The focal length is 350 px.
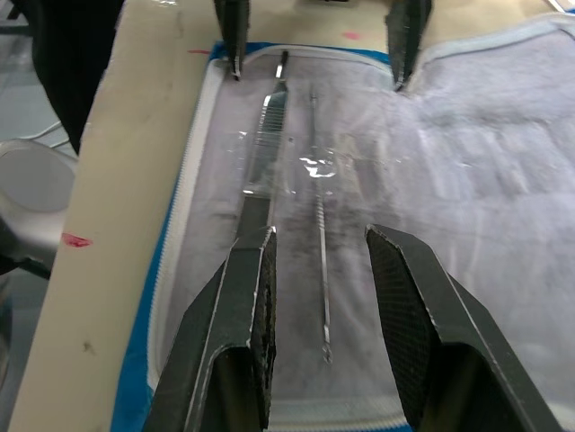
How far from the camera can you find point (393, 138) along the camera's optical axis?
0.14 metres

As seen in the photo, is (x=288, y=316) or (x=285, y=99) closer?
(x=288, y=316)

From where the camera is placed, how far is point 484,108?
149 millimetres

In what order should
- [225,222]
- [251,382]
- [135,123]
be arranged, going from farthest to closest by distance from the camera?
[135,123] > [225,222] > [251,382]

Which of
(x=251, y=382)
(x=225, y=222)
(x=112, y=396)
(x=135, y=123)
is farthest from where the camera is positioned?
(x=135, y=123)

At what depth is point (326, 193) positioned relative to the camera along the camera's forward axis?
12.7cm

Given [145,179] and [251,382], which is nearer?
[251,382]

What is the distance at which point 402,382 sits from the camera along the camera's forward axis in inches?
2.96

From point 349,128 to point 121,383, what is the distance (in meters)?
0.12

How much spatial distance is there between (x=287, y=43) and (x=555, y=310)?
0.16m

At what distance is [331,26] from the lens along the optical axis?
0.624ft

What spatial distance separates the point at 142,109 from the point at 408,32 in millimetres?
119

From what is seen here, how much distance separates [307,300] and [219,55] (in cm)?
12.4

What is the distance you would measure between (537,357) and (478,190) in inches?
2.22

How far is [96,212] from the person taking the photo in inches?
4.89

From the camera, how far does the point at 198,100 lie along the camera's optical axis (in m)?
0.16

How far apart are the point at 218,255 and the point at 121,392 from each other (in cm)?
4.5

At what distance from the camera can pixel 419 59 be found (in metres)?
0.16

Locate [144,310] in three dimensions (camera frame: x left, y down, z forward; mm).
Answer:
(43, 29, 106)

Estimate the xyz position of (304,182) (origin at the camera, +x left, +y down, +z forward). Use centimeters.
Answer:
(-0.6, -1.1, 12.9)

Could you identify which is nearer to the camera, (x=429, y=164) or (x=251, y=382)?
(x=251, y=382)

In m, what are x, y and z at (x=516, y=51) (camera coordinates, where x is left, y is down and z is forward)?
(-0.109, -0.078, 0.169)

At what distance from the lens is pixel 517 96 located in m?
0.15
